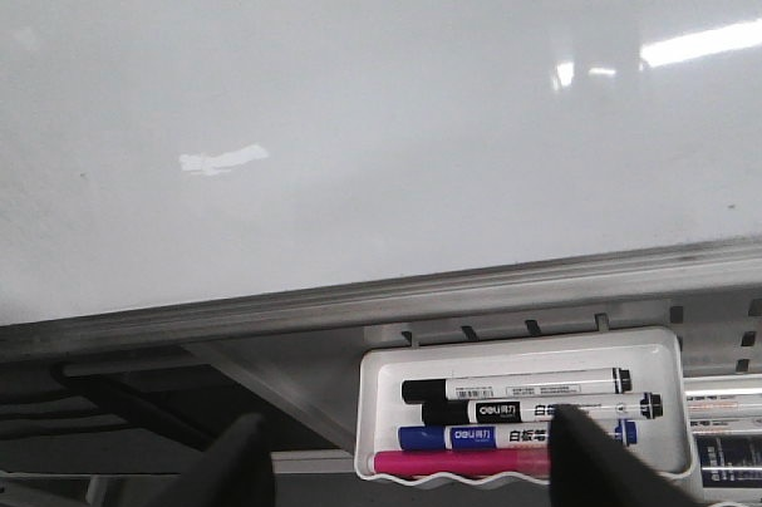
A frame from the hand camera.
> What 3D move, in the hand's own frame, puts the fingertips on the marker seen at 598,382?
11.7 cm to the right, then 11.1 cm down, then 22.6 cm forward
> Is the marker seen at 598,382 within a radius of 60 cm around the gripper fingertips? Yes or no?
yes
